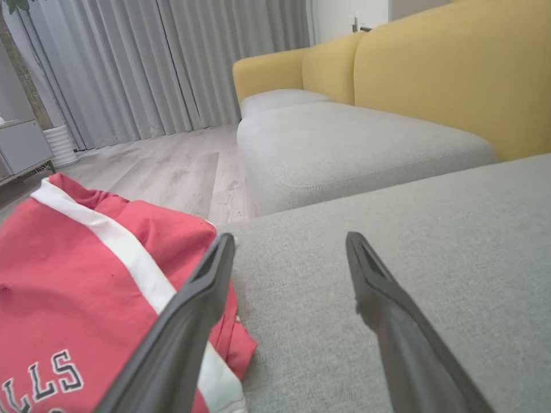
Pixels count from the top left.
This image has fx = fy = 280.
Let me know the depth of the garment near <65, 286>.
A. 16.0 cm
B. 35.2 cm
A

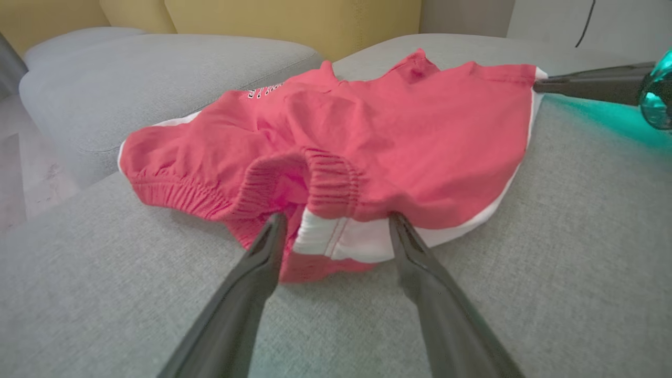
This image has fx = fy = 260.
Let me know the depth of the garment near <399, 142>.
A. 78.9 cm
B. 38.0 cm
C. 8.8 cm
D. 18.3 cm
D

